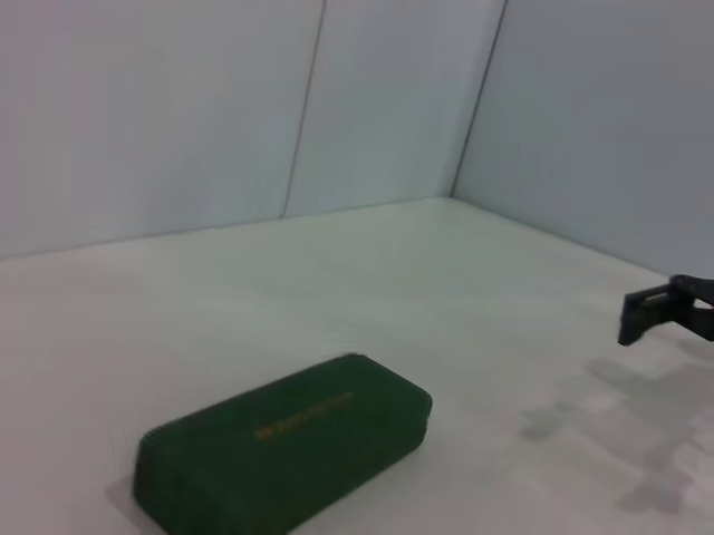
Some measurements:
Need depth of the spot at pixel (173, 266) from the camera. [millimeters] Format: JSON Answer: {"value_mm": 561}
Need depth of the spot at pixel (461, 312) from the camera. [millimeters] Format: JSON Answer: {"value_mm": 613}
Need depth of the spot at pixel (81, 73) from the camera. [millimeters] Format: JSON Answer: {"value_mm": 487}
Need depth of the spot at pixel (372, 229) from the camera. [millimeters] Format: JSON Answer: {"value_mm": 798}
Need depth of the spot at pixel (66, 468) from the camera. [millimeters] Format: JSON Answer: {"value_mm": 317}
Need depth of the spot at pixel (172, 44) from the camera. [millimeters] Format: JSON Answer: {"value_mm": 539}
